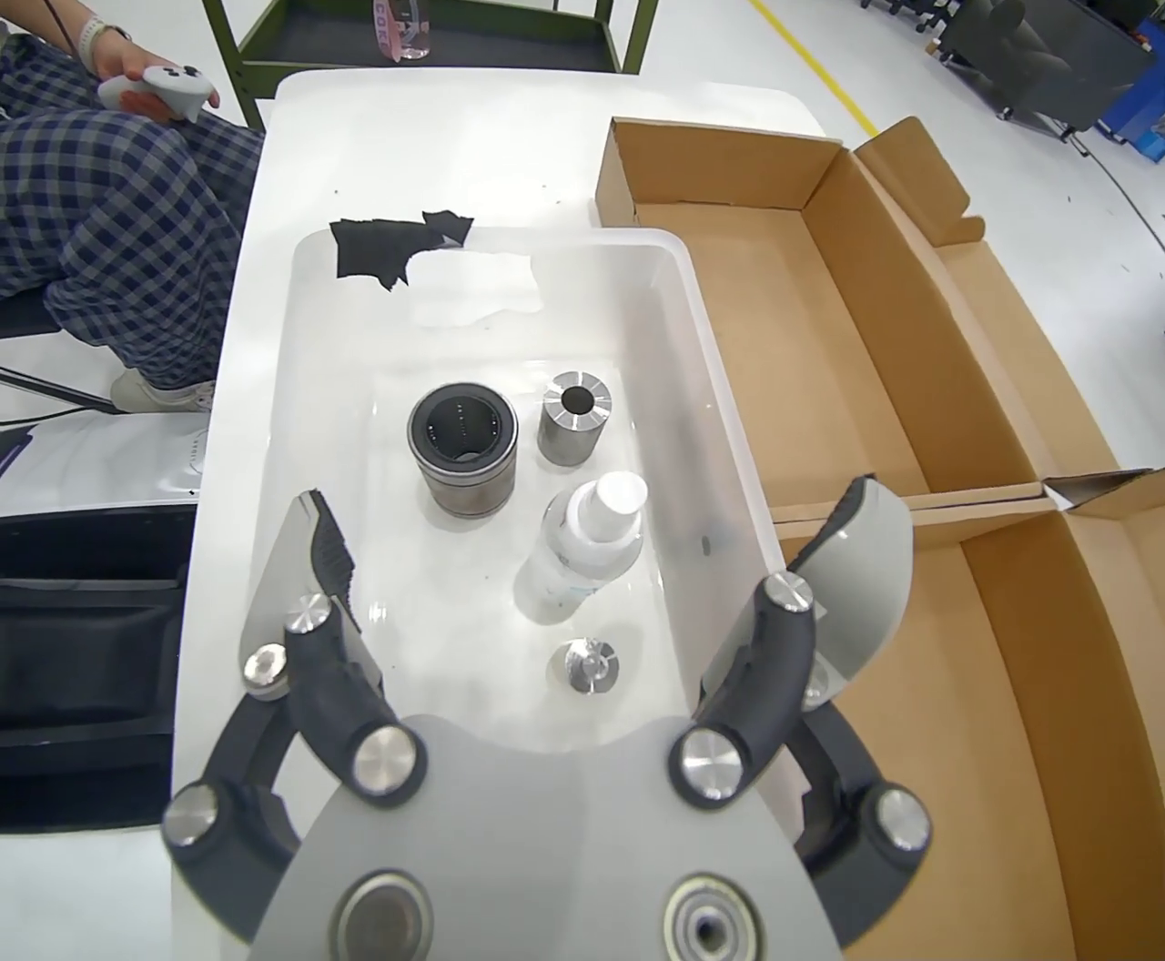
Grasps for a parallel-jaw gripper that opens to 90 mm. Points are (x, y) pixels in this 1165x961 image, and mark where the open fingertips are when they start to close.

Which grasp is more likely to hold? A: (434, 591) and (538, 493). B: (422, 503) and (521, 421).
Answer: B

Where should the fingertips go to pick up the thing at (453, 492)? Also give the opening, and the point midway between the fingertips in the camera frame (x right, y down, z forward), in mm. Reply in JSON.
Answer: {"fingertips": [[398, 467], [535, 440]], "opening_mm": 73, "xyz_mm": [-52, -5, 231]}

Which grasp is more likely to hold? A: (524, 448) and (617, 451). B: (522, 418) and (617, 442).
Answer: B

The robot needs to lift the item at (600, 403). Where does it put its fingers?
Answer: [[530, 417], [612, 434]]

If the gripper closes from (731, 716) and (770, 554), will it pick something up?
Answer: No

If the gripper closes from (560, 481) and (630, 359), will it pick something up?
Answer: No

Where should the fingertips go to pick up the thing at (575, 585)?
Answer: [[562, 624], [626, 448]]

